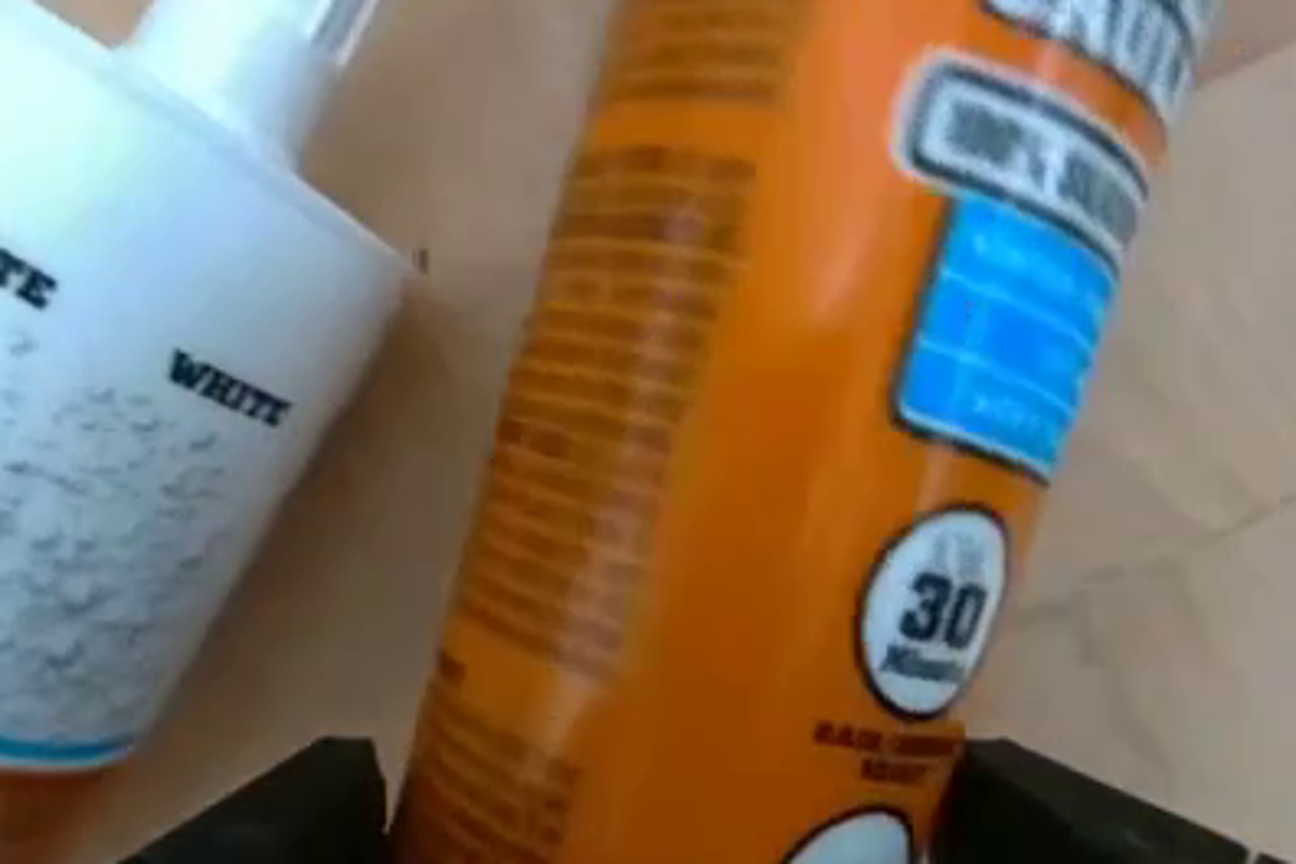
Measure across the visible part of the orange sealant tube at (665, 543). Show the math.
True size ~ 4.2 cm
Edges: (489, 488), (985, 643)
Size in the image = sqrt((985 - 489)**2 + (643 - 488)**2) = 520 px
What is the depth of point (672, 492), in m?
0.08
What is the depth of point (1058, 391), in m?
0.08
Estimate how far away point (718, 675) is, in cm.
7.7
